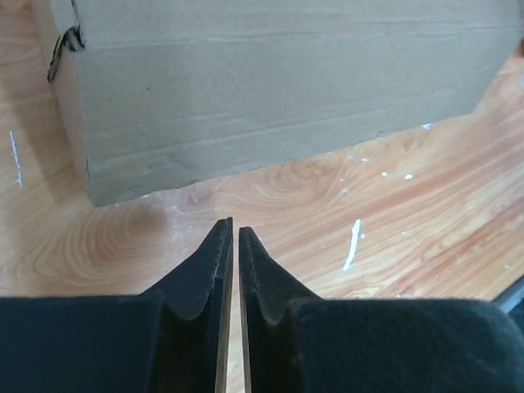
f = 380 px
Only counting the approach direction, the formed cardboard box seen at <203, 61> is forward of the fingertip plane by 0.030 m.
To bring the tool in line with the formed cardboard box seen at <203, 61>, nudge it left.
